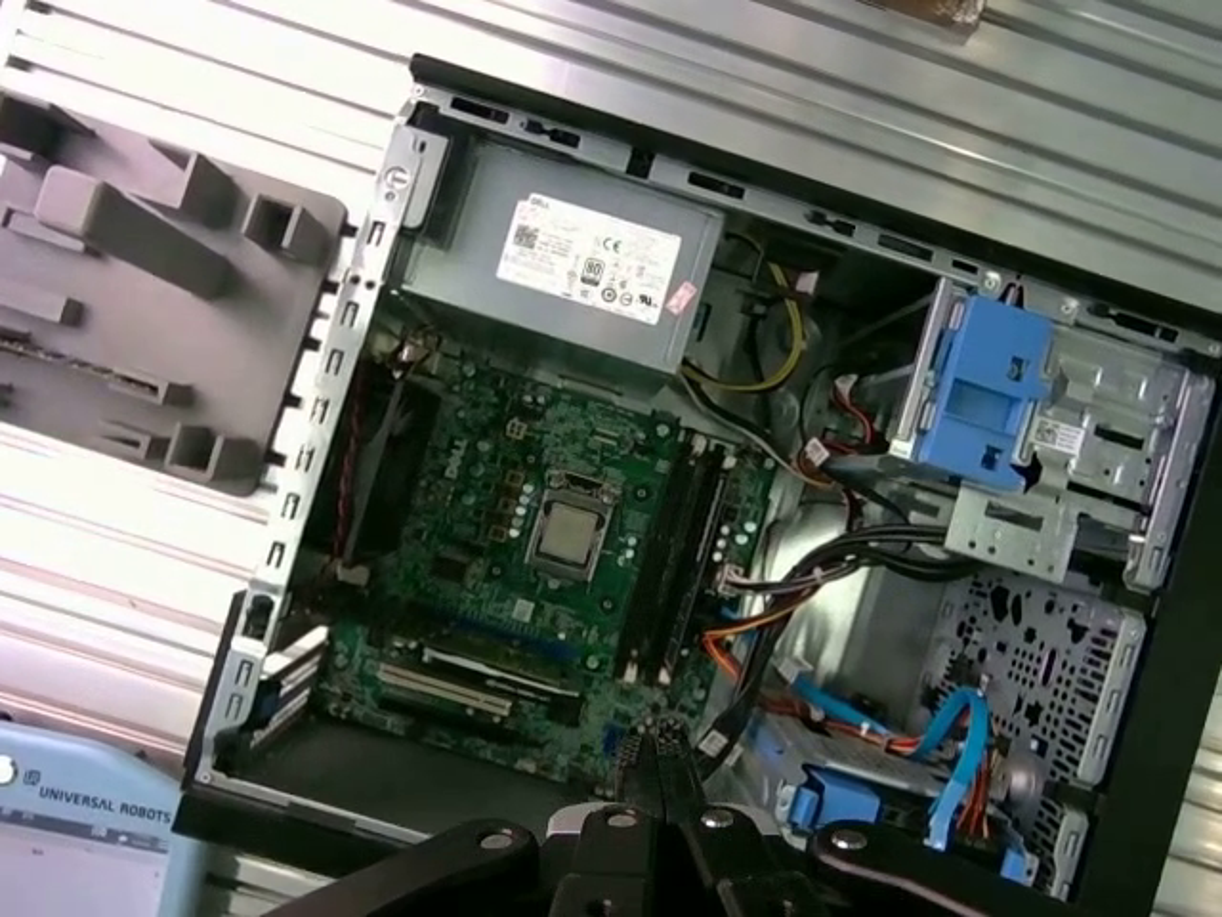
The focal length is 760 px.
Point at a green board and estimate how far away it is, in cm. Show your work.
Position in the image: (493, 587)
Endpoints: (491, 759), (596, 398)
Size in pixels = sqrt((596 - 491)^2 + (759 - 398)^2) = 376 px
Physical size ≈ 24.1 cm
Distance from the camera = focal length * physical size / size in pixels = 760 * 24.1 / 376 = 48.7 cm
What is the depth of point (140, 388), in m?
0.469
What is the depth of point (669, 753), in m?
0.149
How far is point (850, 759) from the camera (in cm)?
38.0
